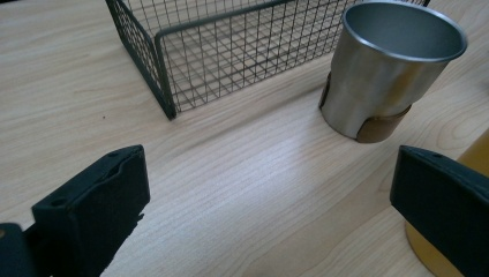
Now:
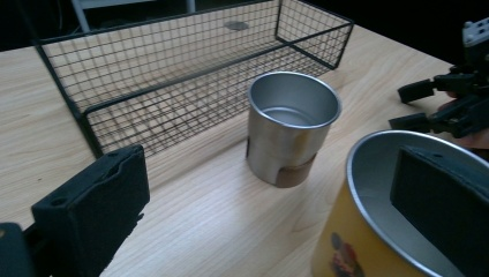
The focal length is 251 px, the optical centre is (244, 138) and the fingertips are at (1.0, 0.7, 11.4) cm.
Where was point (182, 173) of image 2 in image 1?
[249, 120]
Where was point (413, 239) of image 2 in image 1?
out of view
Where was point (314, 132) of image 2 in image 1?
[424, 69]
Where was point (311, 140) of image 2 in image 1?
[418, 81]
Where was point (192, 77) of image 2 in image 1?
[269, 6]
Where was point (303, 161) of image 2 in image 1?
[398, 110]
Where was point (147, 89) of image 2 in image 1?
[222, 15]
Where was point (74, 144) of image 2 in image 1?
[134, 85]
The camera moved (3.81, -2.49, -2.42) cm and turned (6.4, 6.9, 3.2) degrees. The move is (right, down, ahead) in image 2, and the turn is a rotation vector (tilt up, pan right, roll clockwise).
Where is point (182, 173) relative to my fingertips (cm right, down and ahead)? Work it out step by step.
In image 1: (249, 120)
Lens distortion: small
With the camera's turn undone = (249, 120) rotated by (-6.4, -6.9, -3.2) degrees = (218, 149)
Parallax in x = 218 - 182 = 36 px
Pixels from centre = 218 - 244 = -26 px
Depth = (focal length · move right - pixels from centre · move ahead) / parallax = (251 · 3.81 - (-26) · (-2.42)) / 36 = (956.31 - 62.92) / 36 = 893.39 / 36 = 24.8 cm
Right of the camera = (x - centre x) · depth / focal length = (182 - 244) · 24.8 / 251 = -6.1 cm
Down from the camera = (y - centre y) · depth / focal length = (173 - 138) · 24.8 / 251 = 3.5 cm
Offset = (right, down, depth) - fingertips = (-6.1, 3.5, 24.8) - (1.0, 0.7, 11.4) = (-7.1, 2.8, 13.4) cm
Between the fingers? no
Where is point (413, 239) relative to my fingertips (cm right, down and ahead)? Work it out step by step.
In image 1: out of view, so can't triangulate
Estimated depth ≈ 17.2 cm
Right of the camera = (x - centre x) · depth / focal length = (413 - 244) · 17.2 / 251 = 11.6 cm
Down from the camera = (y - centre y) · depth / focal length = (239 - 138) · 17.2 / 251 = 6.9 cm
Offset = (right, down, depth) - fingertips = (11.6, 6.9, 17.2) - (1.0, 0.7, 11.4) = (10.6, 6.2, 5.8) cm
Between the fingers? no
